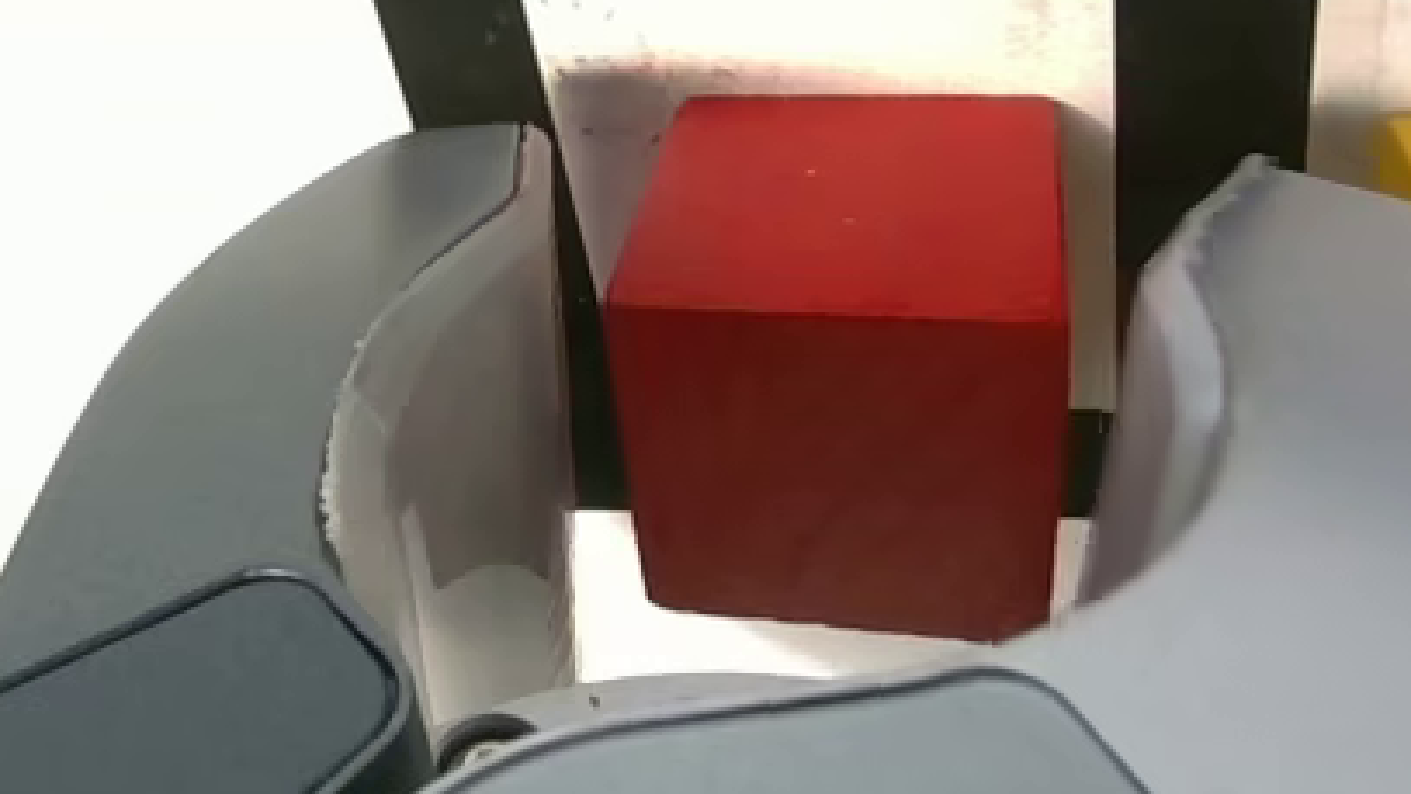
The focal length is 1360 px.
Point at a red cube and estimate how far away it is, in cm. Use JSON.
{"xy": [844, 351], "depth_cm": 11.4}
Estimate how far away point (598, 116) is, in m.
0.157
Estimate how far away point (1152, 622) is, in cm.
6.2
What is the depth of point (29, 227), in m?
0.192
